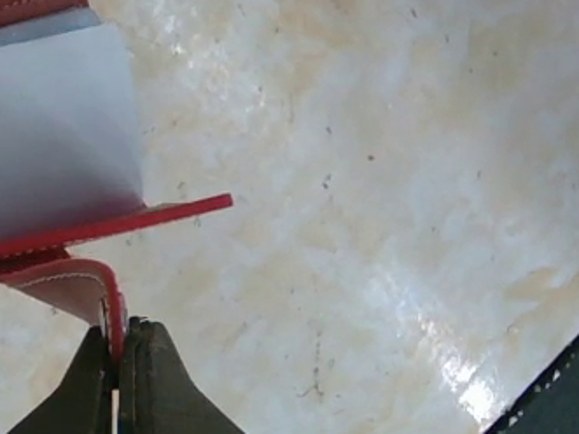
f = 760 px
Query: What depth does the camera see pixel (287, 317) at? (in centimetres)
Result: 30.5 centimeters, roughly.
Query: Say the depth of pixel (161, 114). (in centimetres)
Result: Estimated at 25.8 centimeters.
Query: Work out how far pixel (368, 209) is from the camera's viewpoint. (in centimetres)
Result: It's about 31.1 centimeters away.
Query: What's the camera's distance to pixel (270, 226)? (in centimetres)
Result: 29.1 centimeters.
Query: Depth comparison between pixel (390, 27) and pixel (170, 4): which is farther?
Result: Pixel (390, 27) lies farther out.
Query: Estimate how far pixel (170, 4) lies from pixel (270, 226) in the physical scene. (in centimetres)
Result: The distance is about 9.0 centimeters.
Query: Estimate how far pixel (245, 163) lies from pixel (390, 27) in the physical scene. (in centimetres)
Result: They're about 7.5 centimeters apart.
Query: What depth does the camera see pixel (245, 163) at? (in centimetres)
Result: Somewhere near 27.9 centimeters.
